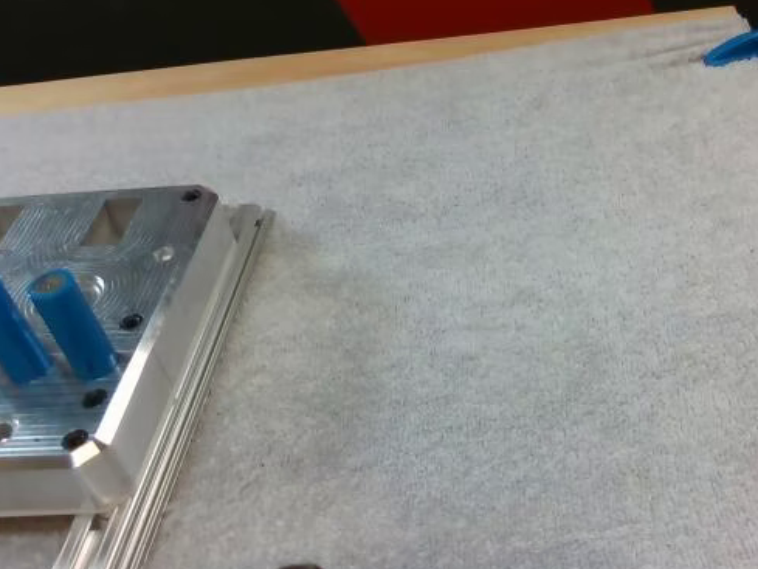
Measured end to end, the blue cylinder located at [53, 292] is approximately 4.8cm.
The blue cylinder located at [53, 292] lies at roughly 37.6cm from the camera.
